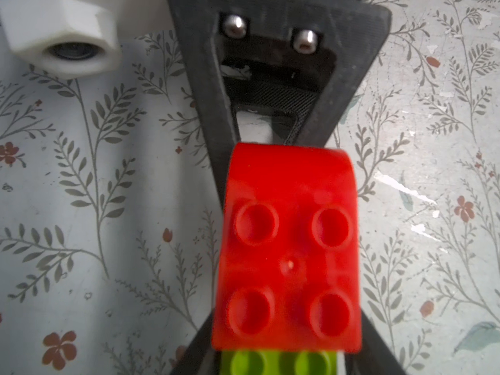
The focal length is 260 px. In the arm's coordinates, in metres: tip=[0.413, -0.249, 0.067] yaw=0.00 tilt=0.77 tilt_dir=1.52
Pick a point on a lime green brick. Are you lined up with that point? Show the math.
Lime green brick: pixel (262, 371)
Spot straight below the gripper: (284, 311)
Gap right in the image ≈ -0.007 m
Gap up in the image ≈ -0.008 m
Image right, in the arm's axes = (cos(yaw), sin(yaw)) = (cos(0.00), sin(0.00)) = (1.000, 0.000)
Image up, in the arm's axes = (-sin(yaw), cos(yaw)) = (0.000, 1.000)
Move = gap right · image right + gap up · image up = -0.007 · (1.000, 0.000) + (-0.008) · (0.000, 1.000) = (-0.007, -0.008) m
Goal = tip + move = (0.413, -0.249) + (-0.007, -0.008) = (0.406, -0.257) m
Length of the move = √((-0.007)² + (-0.008)²) = 0.011 m
Lined up (within 0.02 m)? 0.011 < 0.02, so yes
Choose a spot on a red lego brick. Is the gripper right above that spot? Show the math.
Red lego brick: pixel (289, 285)
Spot straight below the gripper: (284, 311)
Gap right in the image ≈ -0.001 m
Gap up in the image ≈ 0.012 m
Image right, in the arm's axes = (cos(yaw), sin(yaw)) = (cos(0.00), sin(0.00)) = (1.000, 0.000)
Image up, in the arm's axes = (-sin(yaw), cos(yaw)) = (0.000, 1.000)
Move = gap right · image right + gap up · image up = -0.001 · (1.000, 0.000) + 0.012 · (0.000, 1.000) = (-0.001, 0.012) m
Goal = tip + move = (0.413, -0.249) + (-0.001, 0.012) = (0.412, -0.237) m
Length of the move = √((-0.001)² + 0.012²) = 0.012 m
Lined up (within 0.02 m)? 0.012 < 0.02, so yes
